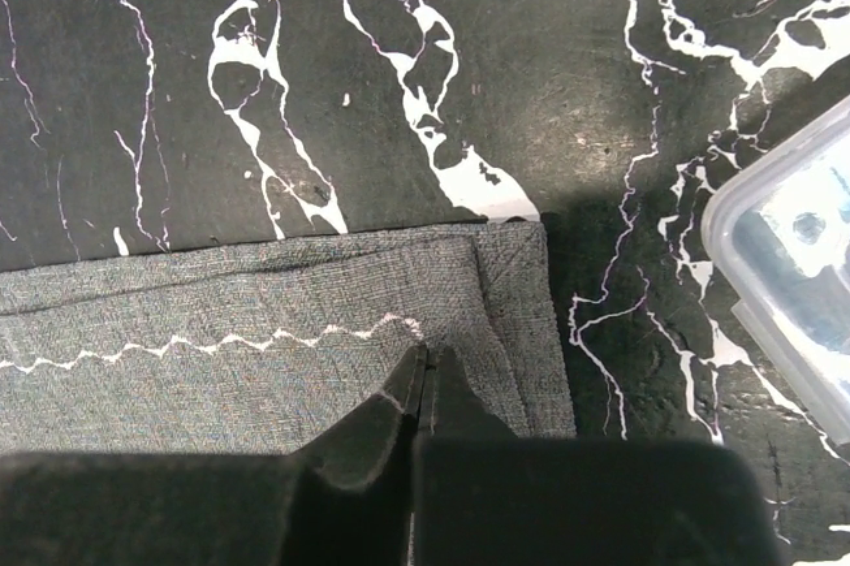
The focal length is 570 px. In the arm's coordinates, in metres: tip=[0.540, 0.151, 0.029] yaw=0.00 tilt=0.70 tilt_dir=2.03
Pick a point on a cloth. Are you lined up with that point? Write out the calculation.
Cloth: pixel (205, 350)
Spot straight below the gripper: (439, 346)
Offset right in the picture ~ -0.082 m
Offset up in the picture ~ -0.011 m
Picture right, in the arm's axes = (cos(yaw), sin(yaw)) = (cos(0.00), sin(0.00)) = (1.000, 0.000)
Picture up, in the arm's axes = (-sin(yaw), cos(yaw)) = (0.000, 1.000)
Move = offset right * picture right + offset up * picture up = -0.082 * (1.000, 0.000) + (-0.011) * (0.000, 1.000) = (-0.082, -0.011) m
Target = tip + move = (0.540, 0.151) + (-0.082, -0.011) = (0.458, 0.140) m
Length of the move = sqrt((-0.082)**2 + (-0.011)**2) = 0.083 m
Lined up (within 0.02 m)? 0.083 >= 0.02, so no
